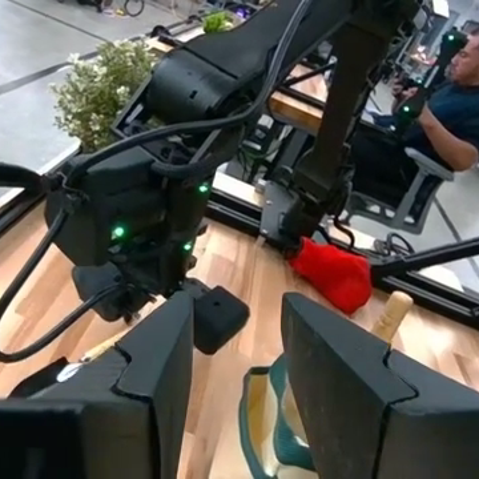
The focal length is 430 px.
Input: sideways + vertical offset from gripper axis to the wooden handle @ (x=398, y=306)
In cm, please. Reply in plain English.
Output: The gripper should go 15 centimeters right and 11 centimeters down.
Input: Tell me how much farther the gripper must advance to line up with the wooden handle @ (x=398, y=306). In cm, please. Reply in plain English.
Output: Estimated 22 centimeters.
